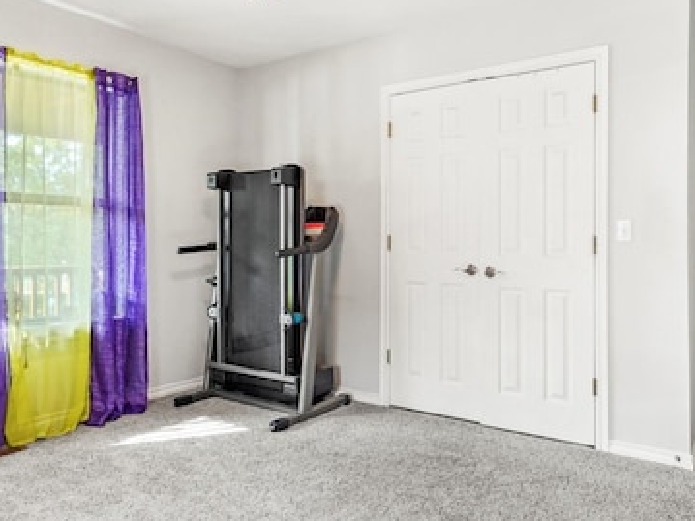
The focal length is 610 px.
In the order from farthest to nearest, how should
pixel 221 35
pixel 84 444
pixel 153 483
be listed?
1. pixel 221 35
2. pixel 84 444
3. pixel 153 483

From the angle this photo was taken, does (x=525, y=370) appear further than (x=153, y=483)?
Yes

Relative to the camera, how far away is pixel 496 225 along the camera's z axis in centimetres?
372

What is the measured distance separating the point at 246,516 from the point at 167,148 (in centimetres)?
275

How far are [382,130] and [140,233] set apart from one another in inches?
69.3

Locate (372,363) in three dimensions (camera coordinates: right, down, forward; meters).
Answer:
(0.17, 0.72, 4.24)

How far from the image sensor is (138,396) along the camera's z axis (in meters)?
3.89

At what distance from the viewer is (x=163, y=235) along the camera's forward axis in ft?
14.0

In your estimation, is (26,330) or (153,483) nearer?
(153,483)

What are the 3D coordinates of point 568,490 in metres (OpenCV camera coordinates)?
(0.98, 1.03, 2.77)

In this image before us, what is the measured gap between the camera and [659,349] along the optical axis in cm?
323

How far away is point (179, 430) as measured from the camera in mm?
3537

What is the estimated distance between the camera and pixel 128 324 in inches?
154

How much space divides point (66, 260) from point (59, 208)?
31cm

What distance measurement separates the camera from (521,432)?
3633 mm

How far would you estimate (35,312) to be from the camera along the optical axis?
338 cm

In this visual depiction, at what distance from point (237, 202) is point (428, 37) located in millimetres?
1709

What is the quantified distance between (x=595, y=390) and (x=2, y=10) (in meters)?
3.89

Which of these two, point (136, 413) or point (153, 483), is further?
point (136, 413)

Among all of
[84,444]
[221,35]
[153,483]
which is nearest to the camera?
[153,483]

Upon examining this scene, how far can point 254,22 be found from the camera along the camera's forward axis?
3.83 m

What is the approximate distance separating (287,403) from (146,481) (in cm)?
137

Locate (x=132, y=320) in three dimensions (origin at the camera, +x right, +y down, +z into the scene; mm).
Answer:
(-1425, 397, 3925)
